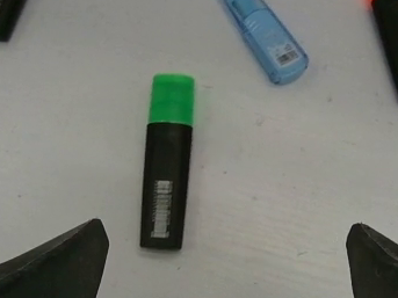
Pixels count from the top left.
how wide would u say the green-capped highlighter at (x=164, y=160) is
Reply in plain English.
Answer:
I'd say 2.6 cm.
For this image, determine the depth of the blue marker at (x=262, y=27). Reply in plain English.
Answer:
Estimated at 28.5 cm.
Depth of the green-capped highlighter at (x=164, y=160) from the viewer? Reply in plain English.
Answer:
Roughly 26.1 cm.
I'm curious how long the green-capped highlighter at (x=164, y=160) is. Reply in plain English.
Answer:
I'd say 10.5 cm.
